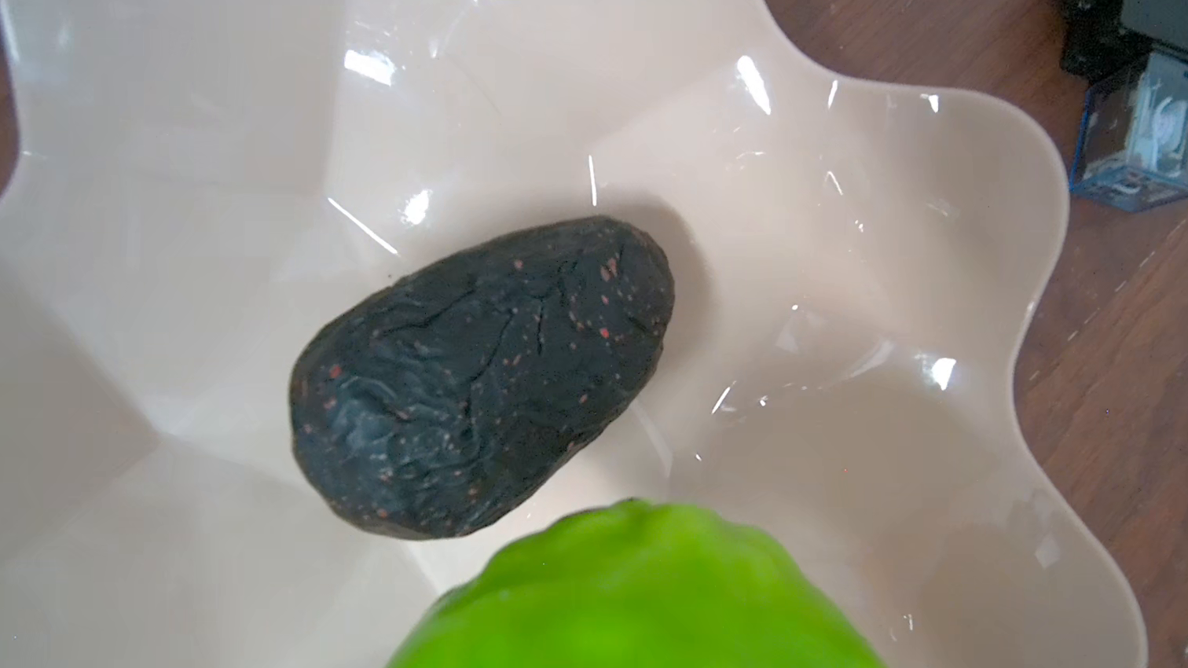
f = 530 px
how far away is the dark bumpy avocado near (464, 379) from the camera in this shot
Measure in mm. 104 millimetres
How long is the dark bumpy avocado near (464, 379) please, in mm? 90 millimetres
